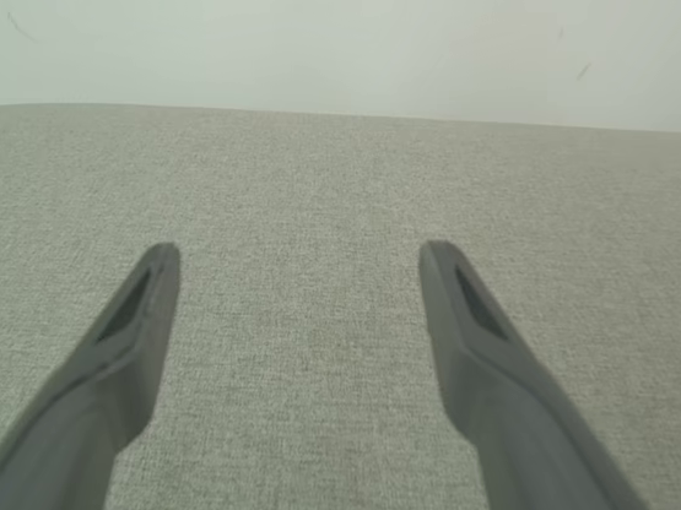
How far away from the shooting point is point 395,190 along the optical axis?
351 mm

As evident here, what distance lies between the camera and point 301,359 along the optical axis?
241 mm

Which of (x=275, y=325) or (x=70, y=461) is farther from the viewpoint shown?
(x=275, y=325)

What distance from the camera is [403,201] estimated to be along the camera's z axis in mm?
341

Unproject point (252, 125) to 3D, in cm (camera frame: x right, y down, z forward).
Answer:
(-6.5, -9.6, 43.4)

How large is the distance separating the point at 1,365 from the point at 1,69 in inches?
20.82

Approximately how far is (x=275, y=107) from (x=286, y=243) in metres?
0.400

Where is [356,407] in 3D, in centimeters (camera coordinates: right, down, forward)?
(0.6, 5.7, 22.5)

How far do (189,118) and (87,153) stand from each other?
90mm

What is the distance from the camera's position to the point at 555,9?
61.2 centimetres

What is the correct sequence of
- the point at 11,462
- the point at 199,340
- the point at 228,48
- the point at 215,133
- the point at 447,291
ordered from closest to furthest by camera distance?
the point at 11,462 → the point at 447,291 → the point at 199,340 → the point at 215,133 → the point at 228,48

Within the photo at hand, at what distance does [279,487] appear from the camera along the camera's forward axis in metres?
0.200

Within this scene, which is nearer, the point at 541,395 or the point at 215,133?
the point at 541,395

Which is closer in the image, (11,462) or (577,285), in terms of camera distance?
(11,462)

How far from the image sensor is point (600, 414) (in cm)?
23.1

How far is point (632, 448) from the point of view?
0.727ft

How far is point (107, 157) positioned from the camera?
1.240ft

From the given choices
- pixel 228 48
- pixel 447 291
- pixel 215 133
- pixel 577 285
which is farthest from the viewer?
pixel 228 48

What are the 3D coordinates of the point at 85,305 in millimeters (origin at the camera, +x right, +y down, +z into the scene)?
(-114, 23, 257)

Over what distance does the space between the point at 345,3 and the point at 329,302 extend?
44.3cm

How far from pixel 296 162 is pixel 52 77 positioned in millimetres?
412

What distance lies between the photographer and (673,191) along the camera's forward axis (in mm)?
391

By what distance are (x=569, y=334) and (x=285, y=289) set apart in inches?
4.91
